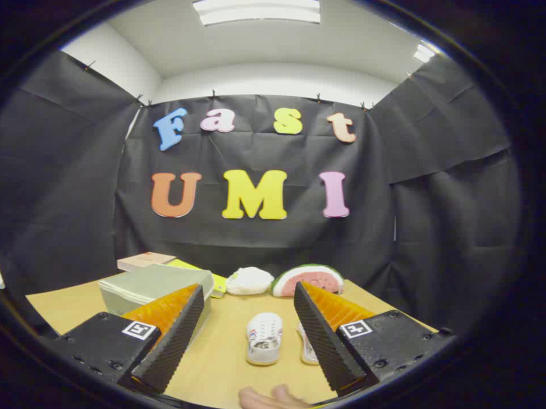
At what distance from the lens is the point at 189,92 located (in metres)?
1.081

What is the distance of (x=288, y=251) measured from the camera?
3.074 ft

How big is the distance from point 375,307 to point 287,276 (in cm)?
36.2

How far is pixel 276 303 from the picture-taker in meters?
0.550

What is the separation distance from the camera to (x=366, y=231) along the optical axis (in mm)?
955

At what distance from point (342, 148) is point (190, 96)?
1.184 meters

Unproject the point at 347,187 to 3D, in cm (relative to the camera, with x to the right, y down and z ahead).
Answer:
(42.1, -11.1, 97.2)

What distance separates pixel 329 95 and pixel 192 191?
124.0cm

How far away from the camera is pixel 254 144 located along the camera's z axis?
975 millimetres

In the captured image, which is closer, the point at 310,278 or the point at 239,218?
the point at 310,278

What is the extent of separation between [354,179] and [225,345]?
104.1cm

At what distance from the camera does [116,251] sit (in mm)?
773

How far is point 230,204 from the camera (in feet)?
3.091

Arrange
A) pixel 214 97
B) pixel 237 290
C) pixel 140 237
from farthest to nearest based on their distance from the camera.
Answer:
1. pixel 214 97
2. pixel 140 237
3. pixel 237 290

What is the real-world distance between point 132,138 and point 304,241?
52.28 inches

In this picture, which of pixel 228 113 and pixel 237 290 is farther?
pixel 228 113

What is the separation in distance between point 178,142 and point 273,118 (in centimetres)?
60.4

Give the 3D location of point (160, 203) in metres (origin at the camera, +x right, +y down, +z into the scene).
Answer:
(-0.638, -0.012, 0.909)

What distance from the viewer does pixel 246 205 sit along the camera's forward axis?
3.103 ft

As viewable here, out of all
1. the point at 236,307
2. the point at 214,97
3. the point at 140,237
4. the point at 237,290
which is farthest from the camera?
the point at 214,97

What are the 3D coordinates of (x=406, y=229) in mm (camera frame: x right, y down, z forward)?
(809, 156, 874)

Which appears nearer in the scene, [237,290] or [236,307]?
[236,307]

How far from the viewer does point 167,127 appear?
3.152 ft
